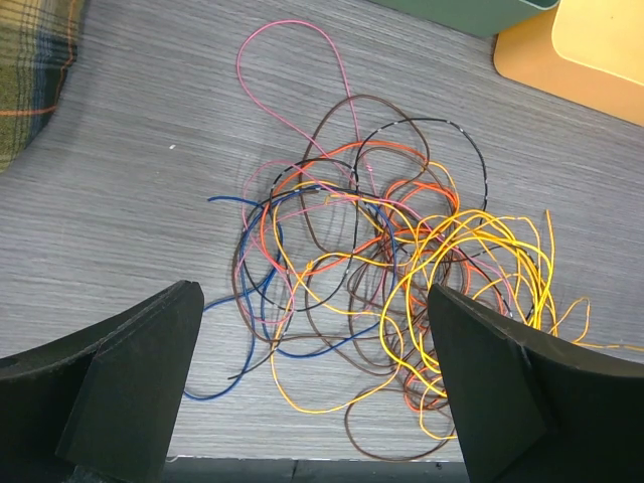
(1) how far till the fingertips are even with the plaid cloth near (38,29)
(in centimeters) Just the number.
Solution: 11.1
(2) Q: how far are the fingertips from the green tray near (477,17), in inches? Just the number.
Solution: 9.0
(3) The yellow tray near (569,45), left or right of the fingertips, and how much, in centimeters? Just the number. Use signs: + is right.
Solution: 20.4
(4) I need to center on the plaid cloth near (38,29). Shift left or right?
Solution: left
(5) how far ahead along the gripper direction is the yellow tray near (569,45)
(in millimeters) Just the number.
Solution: 242
